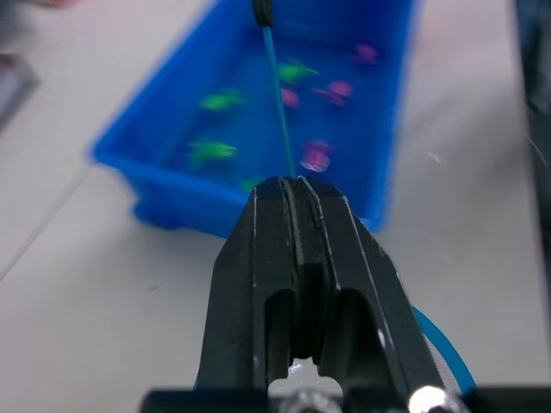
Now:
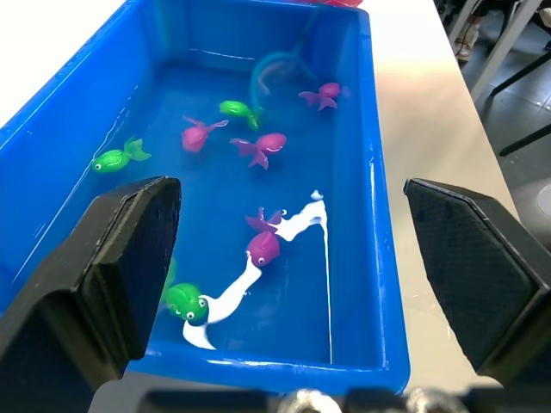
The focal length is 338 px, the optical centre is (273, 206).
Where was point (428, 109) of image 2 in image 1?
[457, 79]
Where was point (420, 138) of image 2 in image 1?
[446, 105]
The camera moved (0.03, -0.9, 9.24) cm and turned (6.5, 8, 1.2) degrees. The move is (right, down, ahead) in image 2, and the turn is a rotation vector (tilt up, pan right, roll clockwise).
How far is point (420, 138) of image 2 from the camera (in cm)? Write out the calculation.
Match in image 1: (446, 105)
Lens distortion: small
Without the rotation = (446, 105) rotated by (-6.5, -8, -1.2) degrees = (385, 147)
Disparity in x = 385 - 420 = -35 px
Pixels from centre = 385 - 273 = 112 px
Depth = (focal length * move right - pixels from centre * move ahead) / disparity = (338 * 0.03 - 112 * 9.24) / (-35) = (10.14 - 1034.88) / (-35) = -1024.74 / (-35) = 29.3 cm
